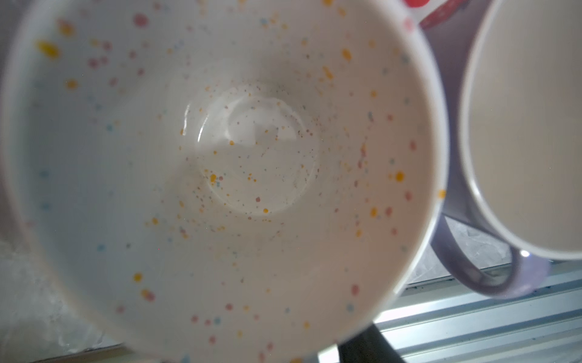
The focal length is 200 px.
**In this image, is the point at (430,350) over 7.5 cm away from the camera? Yes or no?**
yes

**Checking: how far is the point at (441,275) from my camera right now in cm?**
It's about 16.9 cm away.

**what depth is the point at (446,235) at
In cm, please.**
Maybe 11.6 cm.

**which is nearer, the point at (424,276) or the point at (458,252)**
It looks like the point at (458,252) is nearer.

